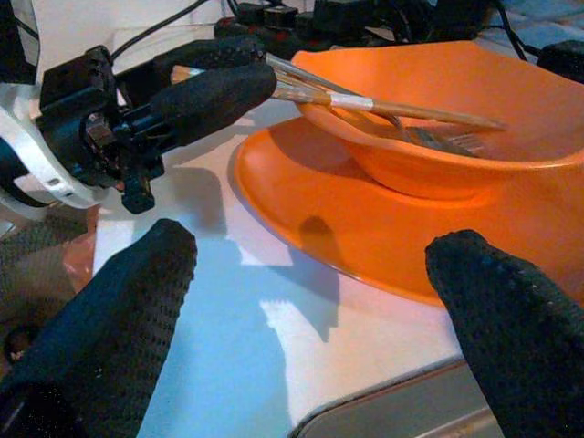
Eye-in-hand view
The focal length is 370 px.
Prompt: how far is pixel (111, 125) from pixel (280, 345) in real life
[1] 6 cm
[2] 3 cm
[3] 12 cm
[4] 1 cm
Response: 3

Prompt: Which of pixel (275, 408) and pixel (555, 36) is the camera farther from?
[1] pixel (555, 36)
[2] pixel (275, 408)
Response: 1

Prompt: what is distance between pixel (325, 405) and pixel (229, 89)
[1] 21 cm
[2] 34 cm
[3] 13 cm
[4] 54 cm
Response: 3

